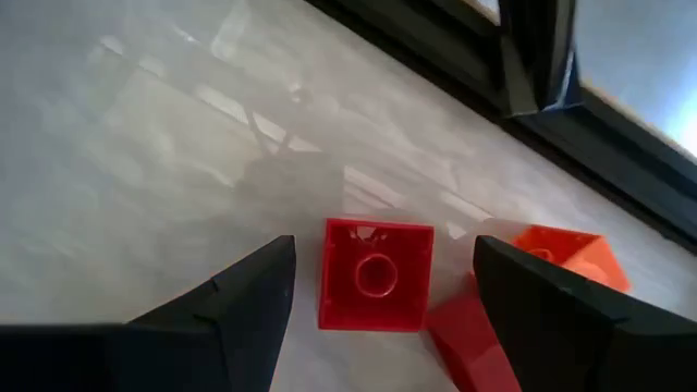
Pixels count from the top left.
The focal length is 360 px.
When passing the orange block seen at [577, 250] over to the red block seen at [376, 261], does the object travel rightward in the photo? no
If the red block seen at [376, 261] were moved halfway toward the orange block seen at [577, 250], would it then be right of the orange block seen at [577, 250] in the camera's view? no
